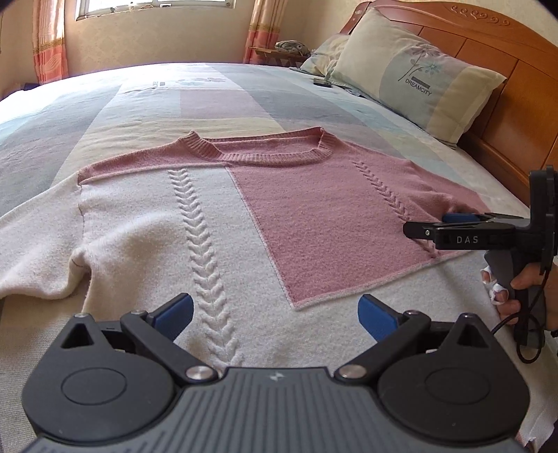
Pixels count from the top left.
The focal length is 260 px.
Which one is closer up, the puffy pillow at pixel (415, 70) or the sweater at pixel (216, 209)?
=> The sweater
How much distance lies between the bed at pixel (146, 105) and the puffy pillow at pixel (415, 70), point to point (cm)?
=> 82.3 cm
The bed at pixel (146, 105) — depth (cm)?
=> 43.7 cm
Find the depth of the point at (227, 14). (Unit: cm)
=> 162.3 cm
So how far away from us is the point at (209, 231) in this picture (cm)?
=> 21.8 cm
How far does the point at (351, 299) lie from the point of view of this shot (cm)?
=> 19.0 cm
From this vantage point, how far off is the point at (396, 204) (cm)?
=> 29.6 cm
